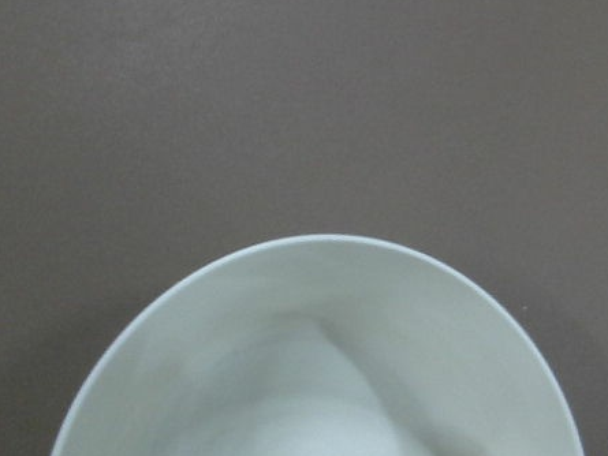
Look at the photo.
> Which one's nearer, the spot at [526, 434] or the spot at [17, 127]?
spot at [526, 434]
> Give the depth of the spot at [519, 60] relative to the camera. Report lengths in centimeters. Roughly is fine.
24
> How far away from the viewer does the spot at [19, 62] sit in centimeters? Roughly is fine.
20
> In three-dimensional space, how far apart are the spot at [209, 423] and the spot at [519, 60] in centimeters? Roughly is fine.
18
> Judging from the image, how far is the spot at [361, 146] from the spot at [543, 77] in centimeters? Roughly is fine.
9
